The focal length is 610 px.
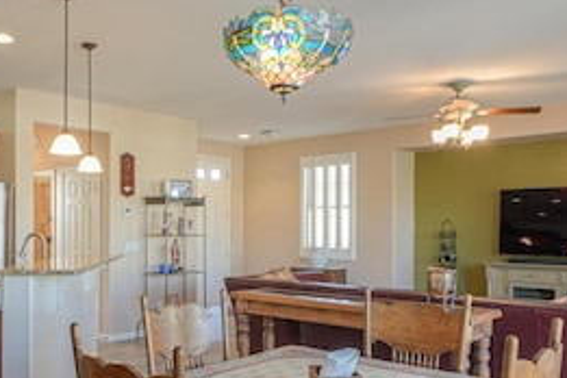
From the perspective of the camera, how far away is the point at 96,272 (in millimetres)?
4260

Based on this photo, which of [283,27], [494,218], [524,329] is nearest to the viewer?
[283,27]

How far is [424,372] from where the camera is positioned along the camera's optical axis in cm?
241

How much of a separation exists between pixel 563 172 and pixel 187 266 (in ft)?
15.5

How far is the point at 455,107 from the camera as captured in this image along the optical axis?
5.92 meters

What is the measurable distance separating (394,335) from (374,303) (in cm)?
16

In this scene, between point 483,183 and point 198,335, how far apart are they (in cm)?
687

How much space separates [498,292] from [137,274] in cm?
446

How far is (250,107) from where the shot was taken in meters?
7.19

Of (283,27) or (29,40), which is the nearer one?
(283,27)

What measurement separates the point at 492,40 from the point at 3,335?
3.98 meters

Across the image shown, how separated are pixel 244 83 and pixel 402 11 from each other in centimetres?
208

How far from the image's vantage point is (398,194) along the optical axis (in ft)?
29.1

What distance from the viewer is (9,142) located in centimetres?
578

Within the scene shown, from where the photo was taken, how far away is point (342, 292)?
4759 mm

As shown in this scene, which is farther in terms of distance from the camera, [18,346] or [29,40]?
[29,40]

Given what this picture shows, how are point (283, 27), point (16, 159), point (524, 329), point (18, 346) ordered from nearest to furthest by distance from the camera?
point (283, 27), point (18, 346), point (524, 329), point (16, 159)

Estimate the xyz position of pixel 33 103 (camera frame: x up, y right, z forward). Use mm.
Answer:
(864, -2531, 5880)

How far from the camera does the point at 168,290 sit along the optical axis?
7.48 metres

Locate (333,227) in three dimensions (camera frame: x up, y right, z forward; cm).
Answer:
(-59, 67, 927)

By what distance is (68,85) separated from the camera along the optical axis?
5.80m

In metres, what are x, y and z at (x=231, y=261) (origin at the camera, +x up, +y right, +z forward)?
(-1.21, -0.91, 9.96)
